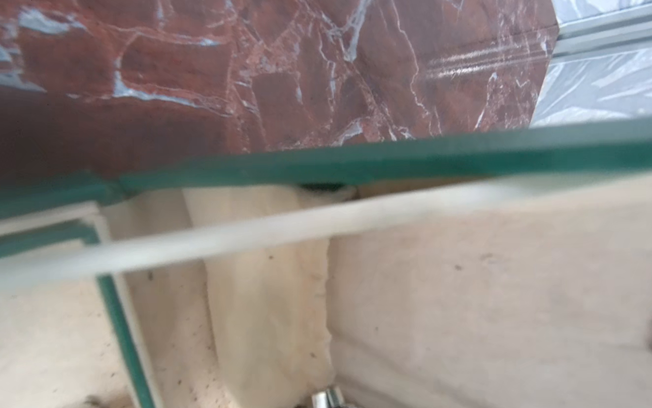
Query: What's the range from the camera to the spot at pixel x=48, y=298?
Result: 9.2 cm
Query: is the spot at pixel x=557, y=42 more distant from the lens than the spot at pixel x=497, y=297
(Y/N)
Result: Y
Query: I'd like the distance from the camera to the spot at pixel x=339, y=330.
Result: 8.9 cm
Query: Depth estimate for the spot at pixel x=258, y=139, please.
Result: 17.5 cm
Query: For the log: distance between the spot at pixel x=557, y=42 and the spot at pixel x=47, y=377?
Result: 58.1 cm
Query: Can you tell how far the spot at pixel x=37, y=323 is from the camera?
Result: 9.1 cm
